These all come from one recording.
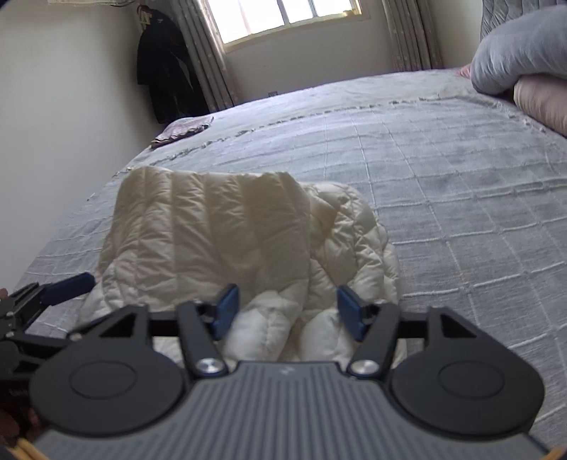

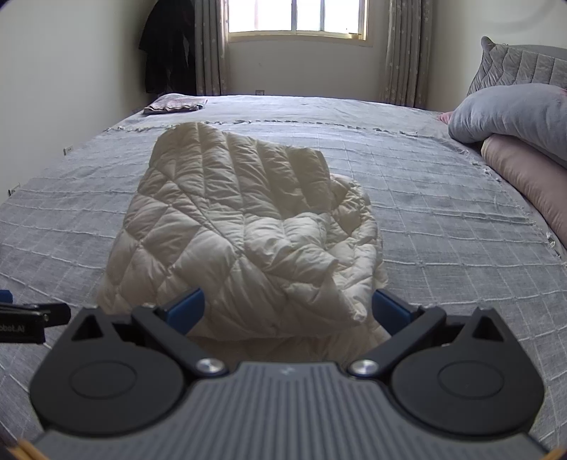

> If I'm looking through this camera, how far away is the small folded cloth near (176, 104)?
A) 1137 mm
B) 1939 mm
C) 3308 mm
A
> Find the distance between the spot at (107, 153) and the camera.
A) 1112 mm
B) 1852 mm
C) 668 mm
C
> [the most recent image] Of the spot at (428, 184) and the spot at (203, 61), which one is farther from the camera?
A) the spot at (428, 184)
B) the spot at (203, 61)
B
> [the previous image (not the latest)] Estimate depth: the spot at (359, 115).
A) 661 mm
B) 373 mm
A
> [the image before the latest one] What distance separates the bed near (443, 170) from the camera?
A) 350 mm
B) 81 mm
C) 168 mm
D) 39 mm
A
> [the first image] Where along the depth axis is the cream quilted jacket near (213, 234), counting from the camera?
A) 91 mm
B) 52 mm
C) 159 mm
C
